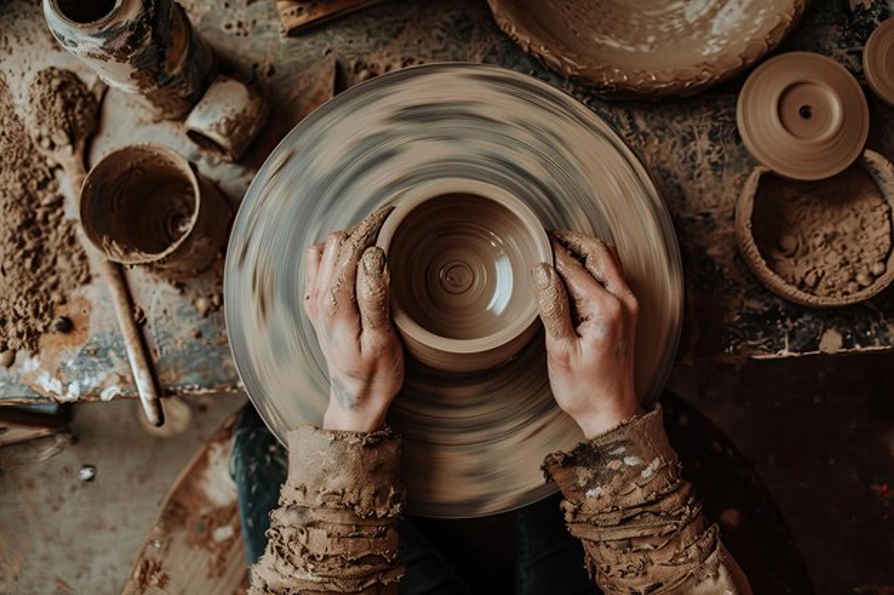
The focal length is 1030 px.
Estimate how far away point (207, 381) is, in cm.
79.7
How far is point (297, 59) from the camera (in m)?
0.81
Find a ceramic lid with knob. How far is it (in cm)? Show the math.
Position in the image: (803, 116)
Edges: (744, 84), (861, 149)
Apparent size = √((861 − 744)² + (149 − 84)²) = 134 px
Physical size ≈ 10.1 cm
Distance = focal length × physical size ÷ apparent size = 1030 × 10.1 ÷ 134 = 77.6 cm
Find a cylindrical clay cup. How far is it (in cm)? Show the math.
Position in the image: (463, 273)
Edges: (456, 180), (470, 371)
Apparent size = √((470 − 456)² + (371 − 180)²) = 192 px
Physical size ≈ 12.9 cm
Distance = focal length × physical size ÷ apparent size = 1030 × 12.9 ÷ 192 = 69.2 cm
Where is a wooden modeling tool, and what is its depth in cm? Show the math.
Position in the image: (72, 166)
Edges: (49, 69), (157, 423)
Apparent size = √((157 − 49)² + (423 − 69)²) = 370 px
Physical size ≈ 29.0 cm
Distance = focal length × physical size ÷ apparent size = 1030 × 29.0 ÷ 370 = 80.7 cm
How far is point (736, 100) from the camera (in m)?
0.80
